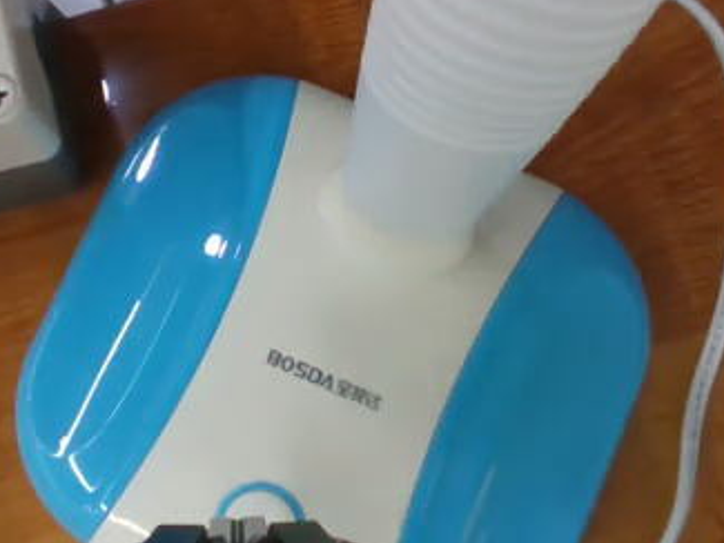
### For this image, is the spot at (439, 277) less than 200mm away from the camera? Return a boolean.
False

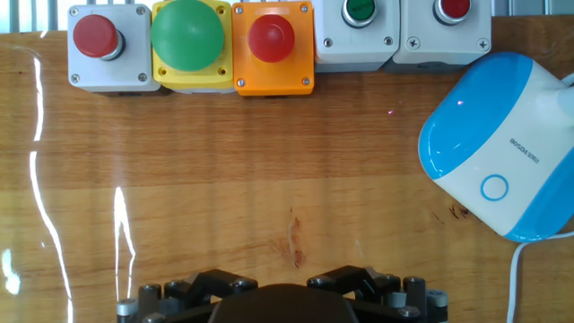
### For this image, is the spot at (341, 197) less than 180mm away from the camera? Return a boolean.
False

